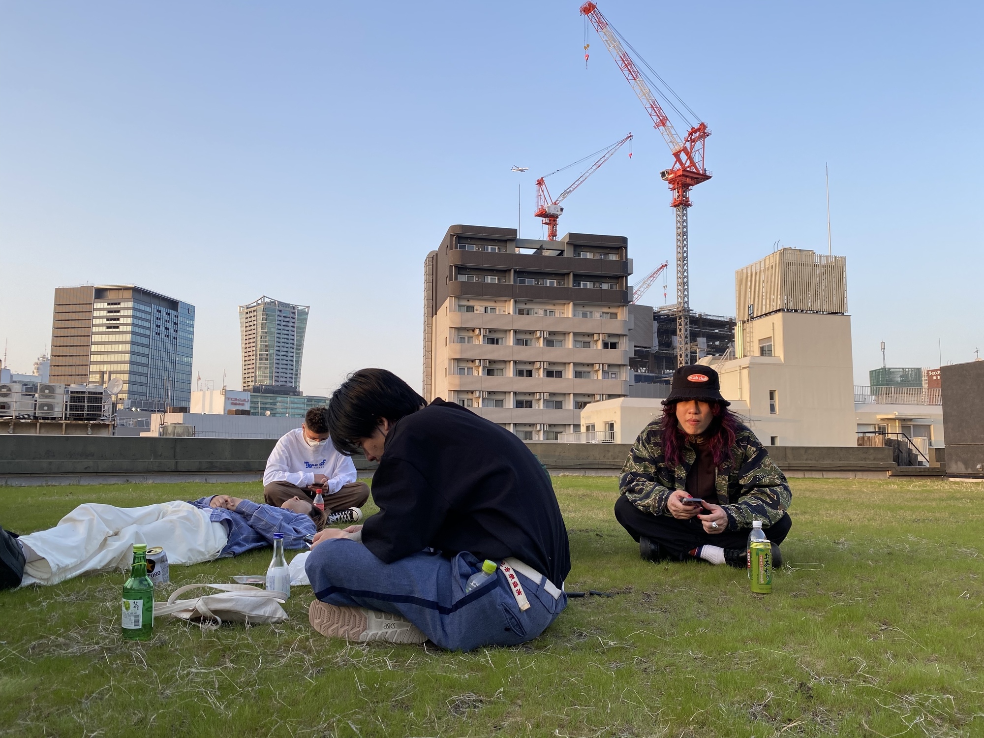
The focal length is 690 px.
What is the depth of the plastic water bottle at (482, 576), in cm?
306.1
